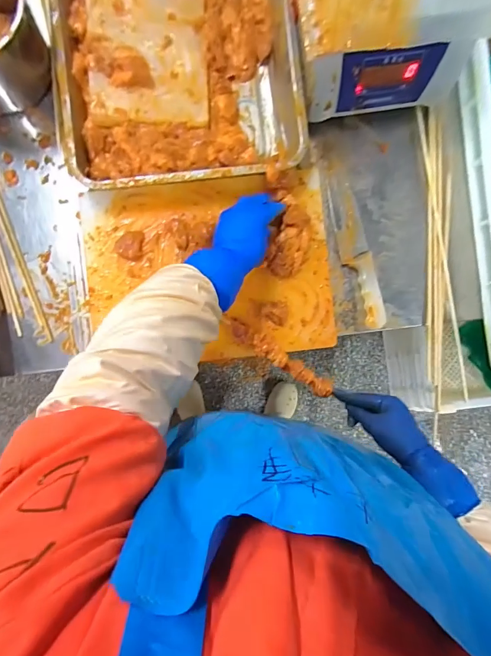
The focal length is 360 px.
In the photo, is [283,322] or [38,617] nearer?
[38,617]

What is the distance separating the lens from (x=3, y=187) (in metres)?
0.570

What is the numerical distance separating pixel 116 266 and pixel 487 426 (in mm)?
1528

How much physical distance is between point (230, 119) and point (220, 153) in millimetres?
59

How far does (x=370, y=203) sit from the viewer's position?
599 mm

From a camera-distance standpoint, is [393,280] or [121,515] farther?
[393,280]

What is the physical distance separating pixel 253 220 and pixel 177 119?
0.699 ft

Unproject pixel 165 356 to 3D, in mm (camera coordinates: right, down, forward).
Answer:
(-76, 29, 333)

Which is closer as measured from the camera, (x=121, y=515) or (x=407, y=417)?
(x=121, y=515)

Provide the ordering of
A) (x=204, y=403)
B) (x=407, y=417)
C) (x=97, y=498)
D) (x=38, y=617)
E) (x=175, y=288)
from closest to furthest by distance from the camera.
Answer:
(x=38, y=617) < (x=97, y=498) < (x=175, y=288) < (x=407, y=417) < (x=204, y=403)

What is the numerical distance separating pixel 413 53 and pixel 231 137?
26.1 cm

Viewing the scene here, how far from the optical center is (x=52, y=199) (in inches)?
22.76

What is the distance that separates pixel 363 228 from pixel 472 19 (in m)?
0.269

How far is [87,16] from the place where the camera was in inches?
21.93

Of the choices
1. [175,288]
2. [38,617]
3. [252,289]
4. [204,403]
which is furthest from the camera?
[204,403]

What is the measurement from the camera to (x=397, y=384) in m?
1.032

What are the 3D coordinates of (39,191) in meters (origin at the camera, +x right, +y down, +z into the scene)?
(-0.329, -0.212, 0.578)

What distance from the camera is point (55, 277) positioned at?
567 millimetres

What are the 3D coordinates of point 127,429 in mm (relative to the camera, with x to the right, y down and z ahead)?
(-89, 78, 261)

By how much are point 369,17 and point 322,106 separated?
0.105 meters

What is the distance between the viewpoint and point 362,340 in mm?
1420

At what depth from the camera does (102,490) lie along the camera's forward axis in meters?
0.217

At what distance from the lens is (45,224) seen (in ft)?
1.882
